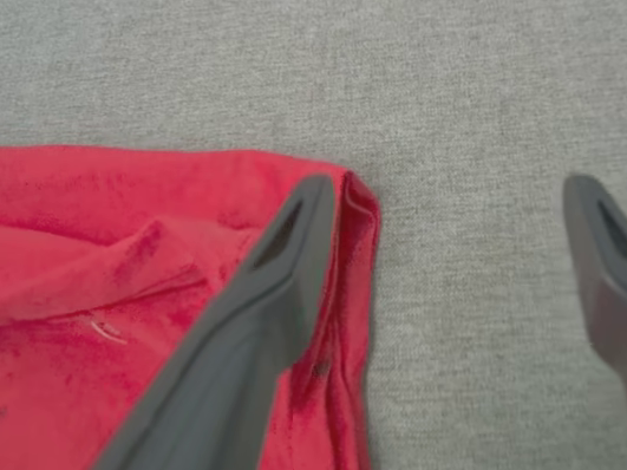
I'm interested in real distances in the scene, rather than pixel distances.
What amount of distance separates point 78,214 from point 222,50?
0.081m

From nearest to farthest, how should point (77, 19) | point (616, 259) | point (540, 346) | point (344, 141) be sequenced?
point (616, 259) → point (540, 346) → point (344, 141) → point (77, 19)

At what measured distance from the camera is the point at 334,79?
0.705 ft

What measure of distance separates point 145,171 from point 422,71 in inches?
4.21

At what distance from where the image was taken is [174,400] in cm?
7.3

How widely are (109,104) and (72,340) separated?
3.61 inches

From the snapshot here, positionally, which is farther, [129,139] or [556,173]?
[129,139]

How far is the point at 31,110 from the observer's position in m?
0.263

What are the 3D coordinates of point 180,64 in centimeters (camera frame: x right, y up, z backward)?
(-5.3, 7.0, -24.3)

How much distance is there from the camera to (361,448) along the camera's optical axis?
177 millimetres

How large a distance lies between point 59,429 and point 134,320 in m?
0.041

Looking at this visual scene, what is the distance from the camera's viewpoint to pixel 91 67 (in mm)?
260

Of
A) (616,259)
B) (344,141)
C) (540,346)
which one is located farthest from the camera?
(344,141)

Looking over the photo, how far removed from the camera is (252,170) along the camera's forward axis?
0.210 m

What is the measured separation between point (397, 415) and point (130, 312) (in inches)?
3.80

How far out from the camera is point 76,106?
0.836 feet

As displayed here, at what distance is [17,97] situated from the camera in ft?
0.885

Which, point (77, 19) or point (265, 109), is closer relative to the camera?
point (265, 109)

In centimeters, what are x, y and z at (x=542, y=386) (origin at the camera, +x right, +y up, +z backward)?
(6.6, -4.5, -16.5)

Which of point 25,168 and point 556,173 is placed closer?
point 556,173

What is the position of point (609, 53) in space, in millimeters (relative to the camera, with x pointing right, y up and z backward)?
(102, 63, -181)

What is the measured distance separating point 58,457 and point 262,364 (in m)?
0.161

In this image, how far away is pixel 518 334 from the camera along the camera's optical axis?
17.0cm
